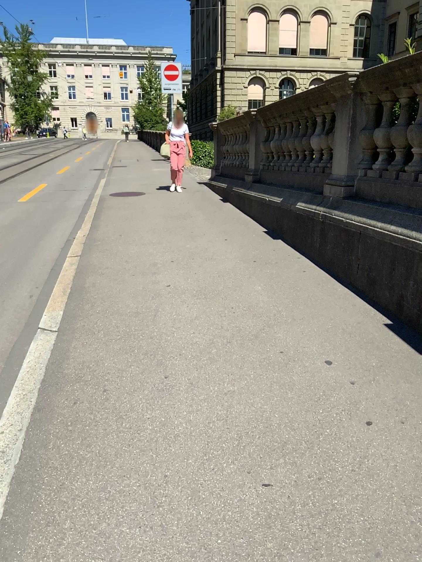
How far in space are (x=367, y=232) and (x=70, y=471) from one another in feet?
9.00

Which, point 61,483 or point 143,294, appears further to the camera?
point 143,294

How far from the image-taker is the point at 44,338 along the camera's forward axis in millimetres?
3662

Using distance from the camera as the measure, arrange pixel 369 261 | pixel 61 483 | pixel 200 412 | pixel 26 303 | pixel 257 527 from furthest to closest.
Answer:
1. pixel 26 303
2. pixel 369 261
3. pixel 200 412
4. pixel 61 483
5. pixel 257 527

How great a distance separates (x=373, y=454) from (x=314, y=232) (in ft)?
9.92

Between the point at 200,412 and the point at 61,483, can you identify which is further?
the point at 200,412

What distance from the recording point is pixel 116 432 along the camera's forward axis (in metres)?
2.17

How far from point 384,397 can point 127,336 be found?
164cm

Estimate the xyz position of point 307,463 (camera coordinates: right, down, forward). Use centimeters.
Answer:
(40, 76, 195)

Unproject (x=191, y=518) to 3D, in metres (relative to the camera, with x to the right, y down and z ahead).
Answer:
(-0.07, 0.86, 1.69)

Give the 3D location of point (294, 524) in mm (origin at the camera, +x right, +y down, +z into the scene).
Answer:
(290, 863, 1649)

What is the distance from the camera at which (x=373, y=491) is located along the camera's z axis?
180 cm

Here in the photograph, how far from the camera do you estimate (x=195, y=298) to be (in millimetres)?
3736

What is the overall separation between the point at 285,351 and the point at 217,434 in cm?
90

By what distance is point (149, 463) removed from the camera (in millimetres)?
1968

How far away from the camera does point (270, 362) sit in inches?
109

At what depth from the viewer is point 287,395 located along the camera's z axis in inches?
95.4

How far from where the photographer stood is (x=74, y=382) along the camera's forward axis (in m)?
2.60

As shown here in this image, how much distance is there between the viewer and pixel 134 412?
231 cm

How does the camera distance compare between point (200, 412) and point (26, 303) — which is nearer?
point (200, 412)

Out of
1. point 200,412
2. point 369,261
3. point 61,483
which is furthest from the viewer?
point 369,261

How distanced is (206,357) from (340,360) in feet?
2.60

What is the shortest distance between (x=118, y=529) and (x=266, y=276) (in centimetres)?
282
